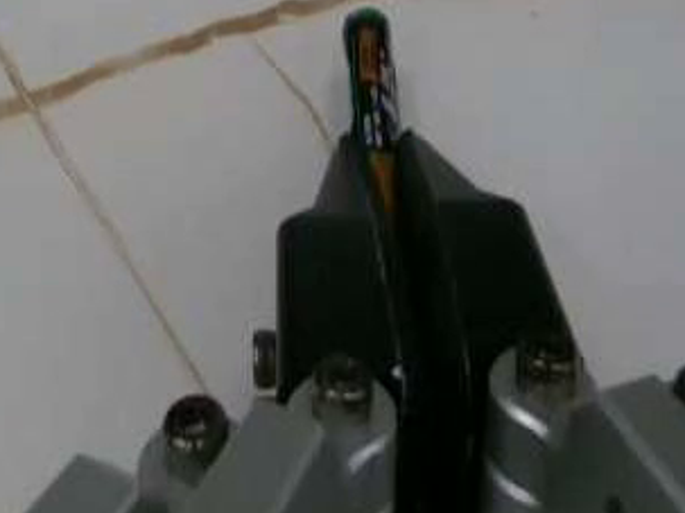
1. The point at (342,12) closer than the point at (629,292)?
No
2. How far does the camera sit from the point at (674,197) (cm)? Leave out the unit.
12.4
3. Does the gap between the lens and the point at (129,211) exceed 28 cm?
No
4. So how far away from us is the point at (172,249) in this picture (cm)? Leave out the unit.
12.3
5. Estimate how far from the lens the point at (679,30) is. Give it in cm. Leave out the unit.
14.2
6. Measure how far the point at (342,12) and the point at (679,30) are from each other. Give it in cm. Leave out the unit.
6.5
